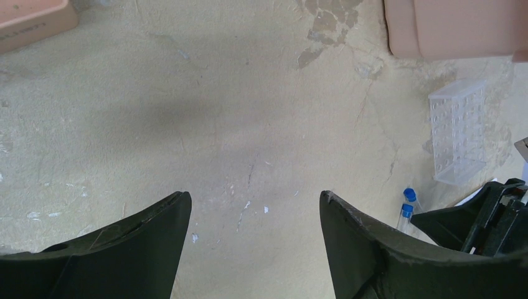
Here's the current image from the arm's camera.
Tell me the distance from the camera to the blue cap seen at 406,207.
A) 8.2 cm
B) 17.3 cm
C) 36.7 cm
=> C
Looking at the image, is the orange divided tray seen at 33,18 situated on the gripper's left or right?
A) left
B) right
=> A
Should you shift left or right to be lined up with the blue cap seen at 406,207?
A) right
B) left
=> A
How far is the orange divided tray seen at 33,18 beyond where the jaws currently end, along the gripper axis?
A) 8.4 cm
B) 3.3 cm
C) 5.3 cm
D) 13.3 cm
=> C
